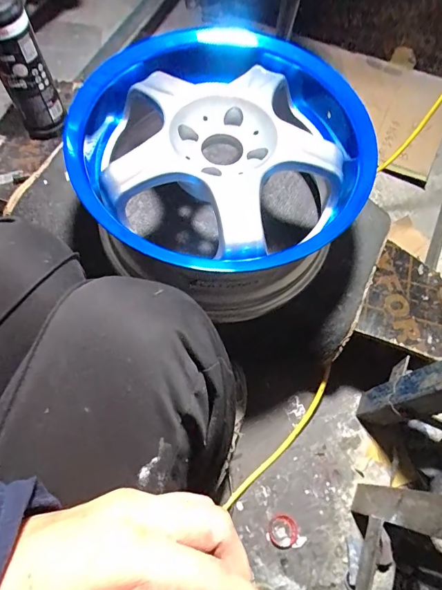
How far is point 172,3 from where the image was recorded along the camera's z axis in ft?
3.756

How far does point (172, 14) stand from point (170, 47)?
757mm

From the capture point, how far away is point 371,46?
1130mm

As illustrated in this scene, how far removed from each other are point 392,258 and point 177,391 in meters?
0.558

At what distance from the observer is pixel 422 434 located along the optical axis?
28.74 inches

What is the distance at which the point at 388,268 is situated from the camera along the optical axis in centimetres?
67.0

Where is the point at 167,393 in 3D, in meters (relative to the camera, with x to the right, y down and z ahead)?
(-0.033, 0.060, 0.239)

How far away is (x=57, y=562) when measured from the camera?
16.8 cm

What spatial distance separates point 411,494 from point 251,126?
54.3 cm

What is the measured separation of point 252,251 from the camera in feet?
1.585

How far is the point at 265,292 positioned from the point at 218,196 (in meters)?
0.165

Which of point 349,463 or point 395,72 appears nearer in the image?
point 349,463

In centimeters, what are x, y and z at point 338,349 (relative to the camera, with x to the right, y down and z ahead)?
(19.2, 9.0, 63.9)

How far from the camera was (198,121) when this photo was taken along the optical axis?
1.825 feet

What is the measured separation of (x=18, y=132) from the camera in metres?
0.788

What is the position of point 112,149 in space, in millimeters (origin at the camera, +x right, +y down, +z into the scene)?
(-170, -227, 610)

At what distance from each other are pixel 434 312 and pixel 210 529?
0.579m

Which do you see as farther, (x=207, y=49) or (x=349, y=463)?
(x=349, y=463)

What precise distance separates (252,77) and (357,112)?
0.519 feet

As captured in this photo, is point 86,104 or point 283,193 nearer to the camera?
point 86,104

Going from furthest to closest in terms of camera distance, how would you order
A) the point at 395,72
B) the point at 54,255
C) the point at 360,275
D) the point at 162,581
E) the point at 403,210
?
the point at 395,72, the point at 403,210, the point at 360,275, the point at 54,255, the point at 162,581

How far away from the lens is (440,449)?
0.714 metres

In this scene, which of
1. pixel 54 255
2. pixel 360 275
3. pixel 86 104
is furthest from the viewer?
pixel 360 275
